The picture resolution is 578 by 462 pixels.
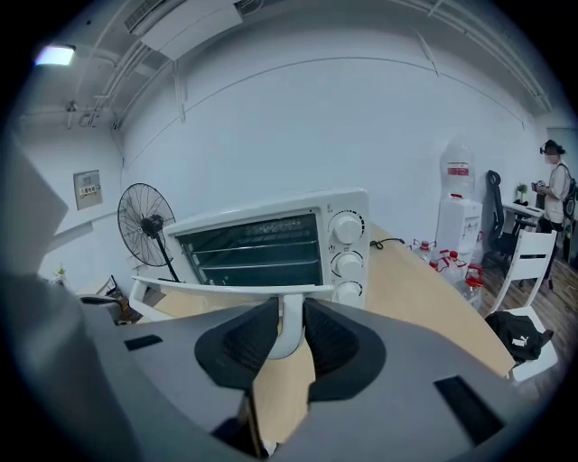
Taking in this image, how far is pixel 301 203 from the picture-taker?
0.191 m

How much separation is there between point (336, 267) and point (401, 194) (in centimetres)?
111.9

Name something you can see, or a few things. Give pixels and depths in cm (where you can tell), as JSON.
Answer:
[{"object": "open oven", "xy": [272, 244], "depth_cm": 26.7}, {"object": "person", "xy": [551, 185]}]

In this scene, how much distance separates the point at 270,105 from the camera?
0.849 m

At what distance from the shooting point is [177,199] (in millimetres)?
1185

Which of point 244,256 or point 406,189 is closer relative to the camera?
point 244,256

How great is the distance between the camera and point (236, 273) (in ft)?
0.995

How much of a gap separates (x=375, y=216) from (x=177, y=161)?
1.944 meters

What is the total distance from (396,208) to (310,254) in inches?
42.69

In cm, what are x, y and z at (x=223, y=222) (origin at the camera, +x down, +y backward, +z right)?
(-1.6, -22.0, -11.5)

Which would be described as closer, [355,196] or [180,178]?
[355,196]

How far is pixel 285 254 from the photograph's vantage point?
0.269 meters

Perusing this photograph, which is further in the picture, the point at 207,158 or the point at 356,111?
the point at 207,158

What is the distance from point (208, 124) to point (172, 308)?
1.410 meters

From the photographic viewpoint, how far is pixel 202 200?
1152 millimetres

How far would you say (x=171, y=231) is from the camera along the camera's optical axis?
0.804 feet

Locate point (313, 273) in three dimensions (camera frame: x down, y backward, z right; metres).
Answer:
(0.085, -0.266, 0.047)

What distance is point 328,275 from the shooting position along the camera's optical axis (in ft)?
0.737
